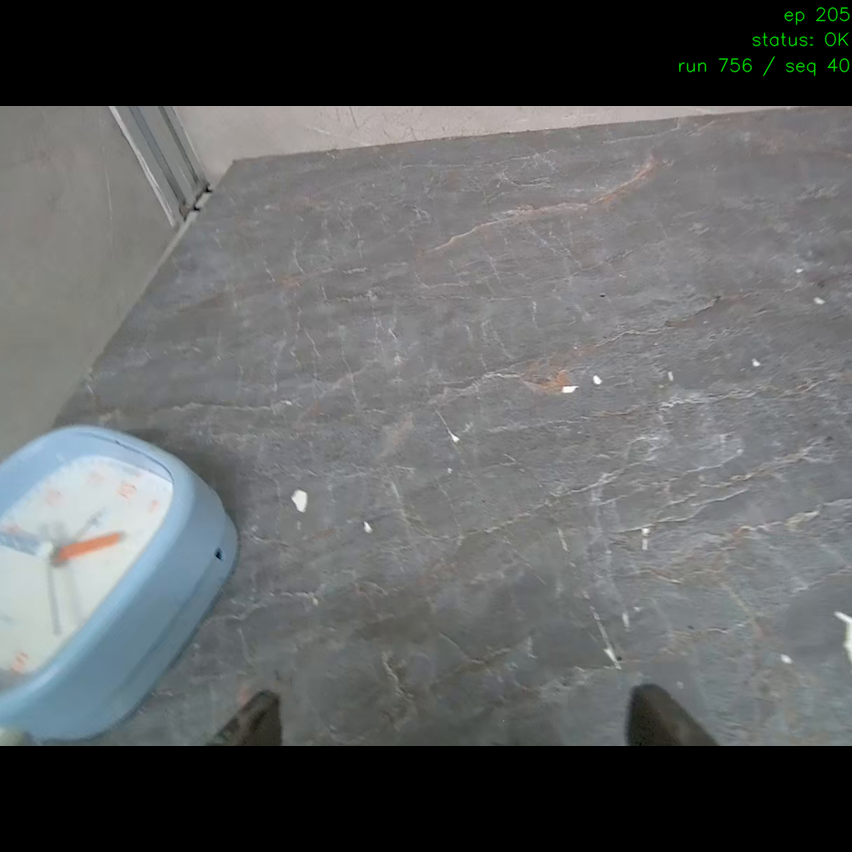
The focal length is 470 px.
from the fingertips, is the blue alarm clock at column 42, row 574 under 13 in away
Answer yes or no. yes
